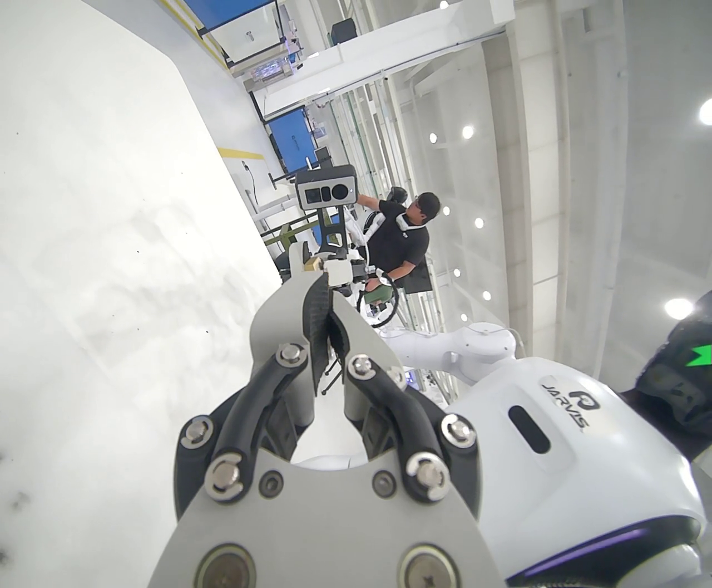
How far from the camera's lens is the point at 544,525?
0.879 ft

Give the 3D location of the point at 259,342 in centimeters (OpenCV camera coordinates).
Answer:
(-2.9, 1.7, 10.1)

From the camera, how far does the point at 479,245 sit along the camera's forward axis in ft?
15.716

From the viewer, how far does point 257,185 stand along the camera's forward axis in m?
3.528

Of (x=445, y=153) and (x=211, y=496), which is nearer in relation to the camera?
(x=211, y=496)

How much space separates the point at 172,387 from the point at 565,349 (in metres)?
5.268

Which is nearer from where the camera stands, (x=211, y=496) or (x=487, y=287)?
(x=211, y=496)

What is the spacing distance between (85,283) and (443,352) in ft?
1.984

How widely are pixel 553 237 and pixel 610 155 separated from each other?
47.08 inches

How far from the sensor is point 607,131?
7.891 feet

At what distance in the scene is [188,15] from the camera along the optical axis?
2.866 metres

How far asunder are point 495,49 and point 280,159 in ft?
12.787

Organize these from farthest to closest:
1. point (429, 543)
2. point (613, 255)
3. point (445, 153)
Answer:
point (445, 153) > point (613, 255) > point (429, 543)

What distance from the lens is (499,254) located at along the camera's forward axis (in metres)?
4.395

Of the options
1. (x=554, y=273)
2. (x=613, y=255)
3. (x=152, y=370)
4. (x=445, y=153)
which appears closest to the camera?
(x=152, y=370)

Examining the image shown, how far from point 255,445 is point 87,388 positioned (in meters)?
0.187

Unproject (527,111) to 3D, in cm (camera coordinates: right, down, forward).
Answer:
(217.9, -212.6, 286.2)

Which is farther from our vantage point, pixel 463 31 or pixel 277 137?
pixel 277 137

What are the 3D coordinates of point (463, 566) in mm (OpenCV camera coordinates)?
(24, 50, 45)

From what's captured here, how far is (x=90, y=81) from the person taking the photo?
26.6 cm

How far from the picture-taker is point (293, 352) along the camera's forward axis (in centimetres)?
8.8

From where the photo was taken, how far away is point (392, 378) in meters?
0.086

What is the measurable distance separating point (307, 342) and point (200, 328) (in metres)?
0.277
